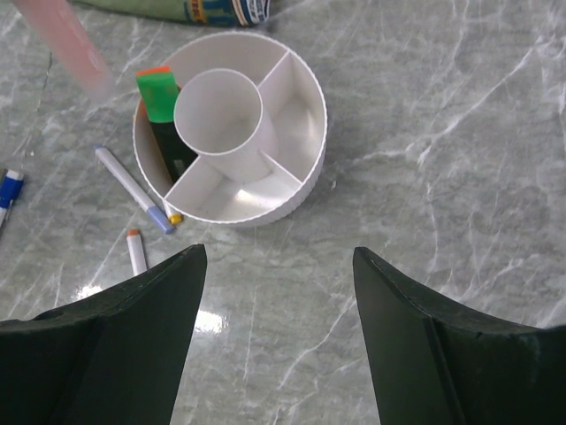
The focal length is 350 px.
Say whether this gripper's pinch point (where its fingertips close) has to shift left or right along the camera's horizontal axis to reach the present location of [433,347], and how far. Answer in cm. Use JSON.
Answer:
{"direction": "right", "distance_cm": 3.2}

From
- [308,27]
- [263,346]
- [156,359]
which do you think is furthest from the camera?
[308,27]

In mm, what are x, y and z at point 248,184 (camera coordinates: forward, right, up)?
(325, -39, 24)

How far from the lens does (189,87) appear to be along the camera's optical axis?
0.794ft

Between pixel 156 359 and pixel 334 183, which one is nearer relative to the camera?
pixel 156 359

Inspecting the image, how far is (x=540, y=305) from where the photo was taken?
31.4 cm

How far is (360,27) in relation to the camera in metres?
0.36

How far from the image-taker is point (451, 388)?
6.0 centimetres

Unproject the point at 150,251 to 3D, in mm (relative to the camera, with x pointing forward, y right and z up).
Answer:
(352, -141, -42)

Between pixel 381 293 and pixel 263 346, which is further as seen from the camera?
pixel 263 346

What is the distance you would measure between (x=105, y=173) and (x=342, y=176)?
0.25 metres

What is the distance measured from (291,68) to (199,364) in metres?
0.28

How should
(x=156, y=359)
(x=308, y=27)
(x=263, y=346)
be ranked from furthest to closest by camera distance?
(x=308, y=27)
(x=263, y=346)
(x=156, y=359)

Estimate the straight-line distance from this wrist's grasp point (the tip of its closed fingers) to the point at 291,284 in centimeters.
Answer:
19.4

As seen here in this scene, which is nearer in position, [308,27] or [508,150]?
[508,150]

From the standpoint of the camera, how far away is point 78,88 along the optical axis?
0.38 m

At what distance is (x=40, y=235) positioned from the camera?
365 mm

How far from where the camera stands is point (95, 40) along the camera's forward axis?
0.39 meters

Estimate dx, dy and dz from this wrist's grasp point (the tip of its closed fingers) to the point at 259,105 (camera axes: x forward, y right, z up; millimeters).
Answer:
(107, -17, 96)

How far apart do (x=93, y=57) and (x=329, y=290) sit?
0.856ft

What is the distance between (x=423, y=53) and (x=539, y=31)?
0.377 ft

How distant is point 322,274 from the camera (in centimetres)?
33.5

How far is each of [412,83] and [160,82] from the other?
0.24 m

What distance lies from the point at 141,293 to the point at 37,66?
1.405 ft

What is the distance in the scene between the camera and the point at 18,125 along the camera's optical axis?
1.257 feet

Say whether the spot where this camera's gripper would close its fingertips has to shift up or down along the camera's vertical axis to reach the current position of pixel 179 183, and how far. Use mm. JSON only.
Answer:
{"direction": "up", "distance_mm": 38}

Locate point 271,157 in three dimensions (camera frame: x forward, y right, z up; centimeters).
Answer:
(28.7, -1.5, 4.4)
